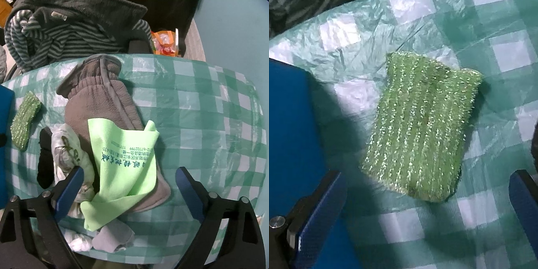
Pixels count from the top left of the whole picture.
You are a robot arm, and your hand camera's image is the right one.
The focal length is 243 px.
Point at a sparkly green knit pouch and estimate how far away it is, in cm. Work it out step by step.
Position in the image: (424, 129)
Endpoints: (404, 194), (437, 60)
Apparent span = √((437 - 404)² + (194 - 60)²) = 138 px
Actual span ≈ 10.6 cm
Depth = focal length · actual span / apparent span = 243 · 10.6 / 138 = 18.7 cm
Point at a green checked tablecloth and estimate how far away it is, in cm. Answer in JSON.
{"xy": [468, 267], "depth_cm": 18.4}
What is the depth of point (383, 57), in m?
0.196
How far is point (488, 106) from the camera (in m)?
0.188
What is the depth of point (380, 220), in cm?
19.1
